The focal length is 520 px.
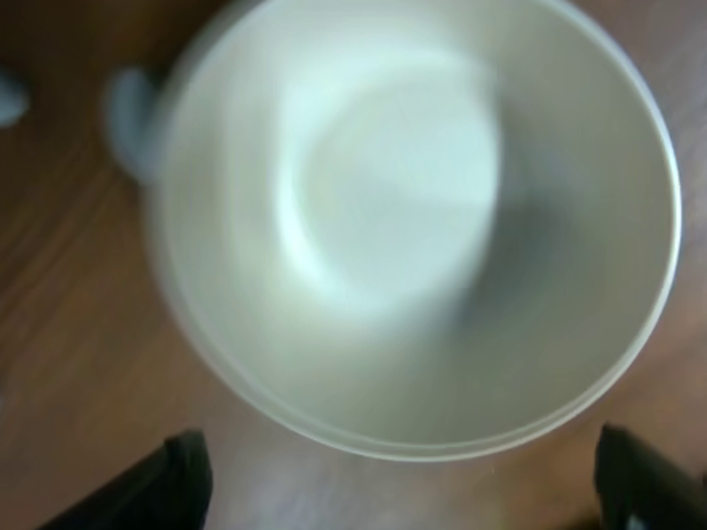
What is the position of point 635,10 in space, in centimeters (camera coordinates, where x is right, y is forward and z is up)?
(10.5, 18.5, 9.5)

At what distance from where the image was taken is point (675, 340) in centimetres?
23.3

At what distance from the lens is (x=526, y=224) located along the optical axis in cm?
22.5

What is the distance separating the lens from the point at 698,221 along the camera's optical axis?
21.0cm

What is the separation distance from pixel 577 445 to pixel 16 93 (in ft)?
1.065

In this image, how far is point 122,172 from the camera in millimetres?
255

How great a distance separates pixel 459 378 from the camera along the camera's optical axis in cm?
23.1

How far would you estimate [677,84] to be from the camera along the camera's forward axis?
0.191 metres

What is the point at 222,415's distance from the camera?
12.01 inches

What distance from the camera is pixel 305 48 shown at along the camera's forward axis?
0.209 m

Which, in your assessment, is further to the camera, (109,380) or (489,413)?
(109,380)

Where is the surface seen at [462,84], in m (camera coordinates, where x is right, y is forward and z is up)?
(0.044, 0.208, 0.073)

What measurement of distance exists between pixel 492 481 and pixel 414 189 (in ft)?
0.568

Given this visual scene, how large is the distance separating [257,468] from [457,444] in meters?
0.158

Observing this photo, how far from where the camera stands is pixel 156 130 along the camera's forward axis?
0.243 metres

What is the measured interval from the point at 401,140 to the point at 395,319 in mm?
88

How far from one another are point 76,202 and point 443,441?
21.0 centimetres

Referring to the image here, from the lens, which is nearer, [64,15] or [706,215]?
[706,215]

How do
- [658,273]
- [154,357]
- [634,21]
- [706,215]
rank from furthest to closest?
[154,357]
[706,215]
[634,21]
[658,273]

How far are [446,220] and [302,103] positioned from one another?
0.080m

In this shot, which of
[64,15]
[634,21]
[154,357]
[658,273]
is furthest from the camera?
[154,357]

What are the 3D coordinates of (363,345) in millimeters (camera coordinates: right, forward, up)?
(5, 257, -40)
